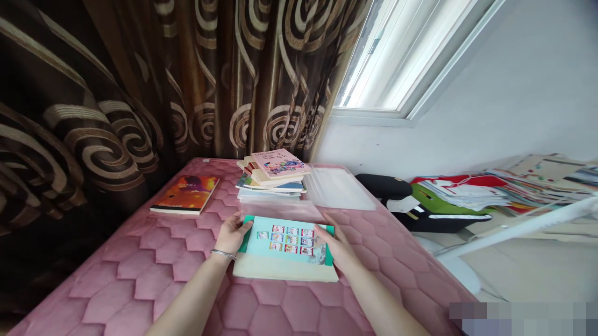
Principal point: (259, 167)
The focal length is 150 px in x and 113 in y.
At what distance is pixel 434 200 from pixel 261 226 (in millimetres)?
1410

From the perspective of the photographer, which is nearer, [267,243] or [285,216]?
[267,243]

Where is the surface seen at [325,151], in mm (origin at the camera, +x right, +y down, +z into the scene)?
(421, -135, 944)

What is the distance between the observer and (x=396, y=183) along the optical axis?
0.882 metres

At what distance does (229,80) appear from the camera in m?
0.575

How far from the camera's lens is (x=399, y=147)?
93.5 centimetres

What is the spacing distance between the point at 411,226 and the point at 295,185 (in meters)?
1.733

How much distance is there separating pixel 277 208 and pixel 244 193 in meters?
0.125

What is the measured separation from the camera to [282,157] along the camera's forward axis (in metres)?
0.567

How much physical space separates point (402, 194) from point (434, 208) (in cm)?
45.3

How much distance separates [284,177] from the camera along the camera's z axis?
1.499ft

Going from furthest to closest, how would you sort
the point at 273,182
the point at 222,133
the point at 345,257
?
the point at 222,133
the point at 273,182
the point at 345,257

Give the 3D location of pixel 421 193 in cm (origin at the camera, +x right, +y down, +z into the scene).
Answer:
(119.4, 25.3, 108.7)

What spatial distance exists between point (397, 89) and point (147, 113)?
4.129 ft

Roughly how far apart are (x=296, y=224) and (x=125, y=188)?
0.458 m

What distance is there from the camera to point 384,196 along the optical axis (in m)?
0.873

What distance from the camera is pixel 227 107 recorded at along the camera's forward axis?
66.0cm

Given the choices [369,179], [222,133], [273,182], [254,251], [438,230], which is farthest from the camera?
[438,230]

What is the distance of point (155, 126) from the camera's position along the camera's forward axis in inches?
19.11

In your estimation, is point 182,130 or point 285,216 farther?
point 182,130

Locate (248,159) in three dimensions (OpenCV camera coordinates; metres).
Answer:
(-0.044, -0.041, 0.576)

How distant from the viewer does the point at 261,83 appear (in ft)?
1.840

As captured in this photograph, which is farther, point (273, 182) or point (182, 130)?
point (182, 130)
